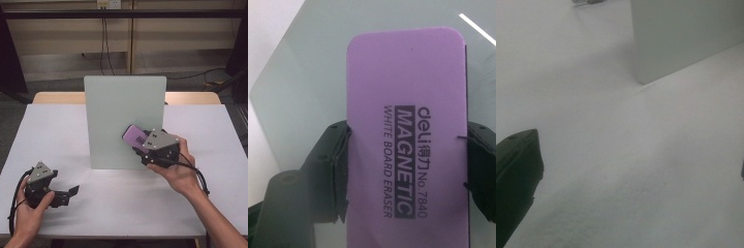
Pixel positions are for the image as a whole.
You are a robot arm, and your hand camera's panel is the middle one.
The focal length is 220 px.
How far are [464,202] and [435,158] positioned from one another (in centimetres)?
1.8

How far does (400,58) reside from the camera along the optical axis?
8.4cm

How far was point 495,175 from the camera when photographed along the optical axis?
6.5cm

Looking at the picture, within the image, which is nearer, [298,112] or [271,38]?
[298,112]

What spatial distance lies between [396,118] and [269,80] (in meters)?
0.167

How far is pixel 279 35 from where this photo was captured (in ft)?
1.014

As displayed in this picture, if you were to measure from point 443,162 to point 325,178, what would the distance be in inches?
1.59

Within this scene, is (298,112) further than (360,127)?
Yes

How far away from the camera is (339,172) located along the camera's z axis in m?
0.072

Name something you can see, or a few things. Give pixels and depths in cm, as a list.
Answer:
- eraser (406, 140): 8.0 cm

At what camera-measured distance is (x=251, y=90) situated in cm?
22.8

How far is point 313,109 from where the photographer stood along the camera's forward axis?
172 mm

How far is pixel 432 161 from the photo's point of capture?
78 millimetres

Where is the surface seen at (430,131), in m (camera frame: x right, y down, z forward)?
(0.021, 0.003, 0.079)

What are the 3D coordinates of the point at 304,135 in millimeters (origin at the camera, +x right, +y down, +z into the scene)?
(-52, 9, 178)

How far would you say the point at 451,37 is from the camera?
0.080 m

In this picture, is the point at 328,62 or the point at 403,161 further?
the point at 328,62
